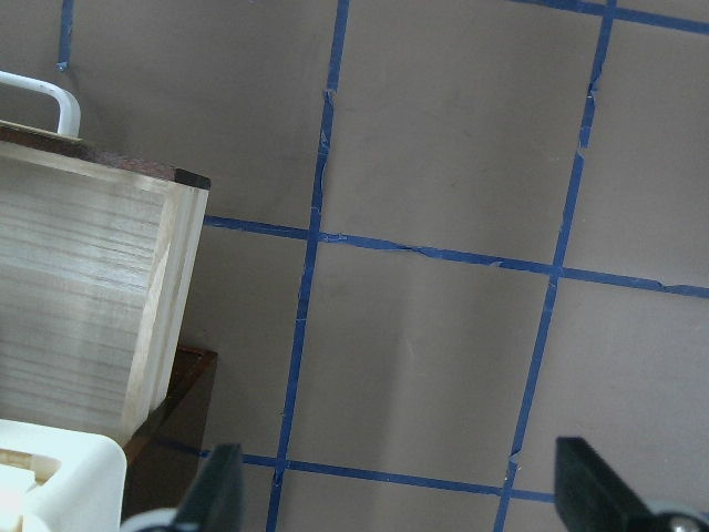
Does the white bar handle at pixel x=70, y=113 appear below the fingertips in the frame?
No.
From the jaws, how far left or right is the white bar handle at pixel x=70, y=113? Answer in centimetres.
Left 20.0 centimetres.
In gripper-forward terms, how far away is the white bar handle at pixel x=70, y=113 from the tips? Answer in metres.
0.186 metres.
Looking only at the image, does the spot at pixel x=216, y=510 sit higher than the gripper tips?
No.
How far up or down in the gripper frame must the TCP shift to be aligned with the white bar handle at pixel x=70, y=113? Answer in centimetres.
Up 13.9 centimetres.
